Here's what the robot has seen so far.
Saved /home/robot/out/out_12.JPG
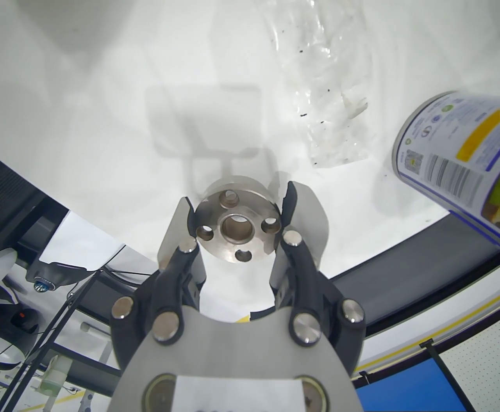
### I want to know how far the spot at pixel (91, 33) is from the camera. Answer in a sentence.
Measured from the camera, the spot at pixel (91, 33) is 3.4 inches away.

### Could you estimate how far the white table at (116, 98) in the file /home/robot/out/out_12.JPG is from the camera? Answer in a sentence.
The white table at (116, 98) in the file /home/robot/out/out_12.JPG appears at a camera distance of 4.1 inches.

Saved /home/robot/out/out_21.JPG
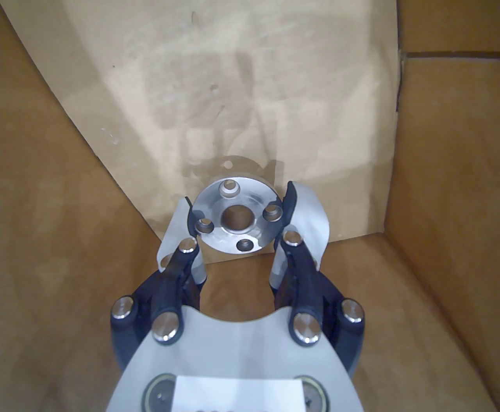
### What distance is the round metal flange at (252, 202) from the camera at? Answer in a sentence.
The round metal flange at (252, 202) lies at roughly 4.4 inches from the camera.

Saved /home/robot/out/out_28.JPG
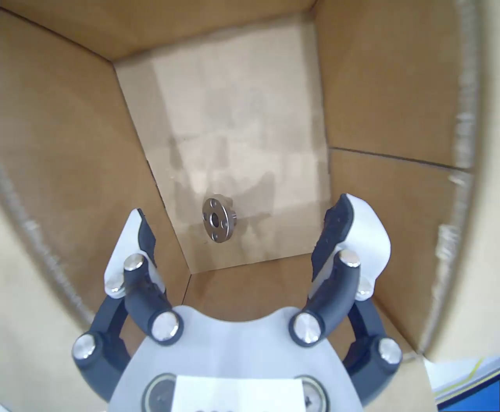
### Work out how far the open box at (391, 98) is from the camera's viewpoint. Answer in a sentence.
Looking through the camera, the open box at (391, 98) is about 4.6 inches away.

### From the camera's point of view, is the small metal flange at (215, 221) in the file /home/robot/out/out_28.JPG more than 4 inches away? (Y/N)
Y

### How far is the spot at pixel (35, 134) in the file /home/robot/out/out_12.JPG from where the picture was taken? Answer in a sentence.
The spot at pixel (35, 134) in the file /home/robot/out/out_12.JPG appears at a camera distance of 4.5 inches.

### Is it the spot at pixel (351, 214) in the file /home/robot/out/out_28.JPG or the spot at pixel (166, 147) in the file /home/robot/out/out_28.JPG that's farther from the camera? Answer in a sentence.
Comparing the spot at pixel (166, 147) in the file /home/robot/out/out_28.JPG and the spot at pixel (351, 214) in the file /home/robot/out/out_28.JPG, the more distant object is the spot at pixel (166, 147) in the file /home/robot/out/out_28.JPG.

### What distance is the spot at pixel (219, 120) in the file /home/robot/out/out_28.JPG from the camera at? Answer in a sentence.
By my estimate, the spot at pixel (219, 120) in the file /home/robot/out/out_28.JPG is 8.2 inches from the camera.

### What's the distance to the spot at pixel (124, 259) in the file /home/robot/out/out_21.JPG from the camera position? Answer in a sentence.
The picture puts the spot at pixel (124, 259) in the file /home/robot/out/out_21.JPG at a depth of 5.7 inches.

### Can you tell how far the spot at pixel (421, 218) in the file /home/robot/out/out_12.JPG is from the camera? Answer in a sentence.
The depth of the spot at pixel (421, 218) in the file /home/robot/out/out_12.JPG is 5.8 inches.

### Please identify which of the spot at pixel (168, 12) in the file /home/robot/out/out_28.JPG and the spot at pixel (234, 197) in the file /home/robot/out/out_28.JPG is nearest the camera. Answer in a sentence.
For the spot at pixel (168, 12) in the file /home/robot/out/out_28.JPG versus the spot at pixel (234, 197) in the file /home/robot/out/out_28.JPG, closer to the camera is the spot at pixel (168, 12) in the file /home/robot/out/out_28.JPG.

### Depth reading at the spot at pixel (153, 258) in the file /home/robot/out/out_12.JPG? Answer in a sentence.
From where the picture was taken, the spot at pixel (153, 258) in the file /home/robot/out/out_12.JPG is about 6.8 inches away.

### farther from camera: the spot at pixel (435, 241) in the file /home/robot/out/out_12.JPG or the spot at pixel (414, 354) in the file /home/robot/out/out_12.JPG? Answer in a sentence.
Given the spot at pixel (435, 241) in the file /home/robot/out/out_12.JPG and the spot at pixel (414, 354) in the file /home/robot/out/out_12.JPG, the farther one from the lens is the spot at pixel (414, 354) in the file /home/robot/out/out_12.JPG.

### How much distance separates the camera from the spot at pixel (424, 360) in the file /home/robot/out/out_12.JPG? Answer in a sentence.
By my estimate, the spot at pixel (424, 360) in the file /home/robot/out/out_12.JPG is 57.9 inches from the camera.

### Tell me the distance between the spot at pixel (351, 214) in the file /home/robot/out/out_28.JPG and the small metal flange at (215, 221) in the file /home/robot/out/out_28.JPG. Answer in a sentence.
The distance of the spot at pixel (351, 214) in the file /home/robot/out/out_28.JPG from the small metal flange at (215, 221) in the file /home/robot/out/out_28.JPG is about 6.6 inches.

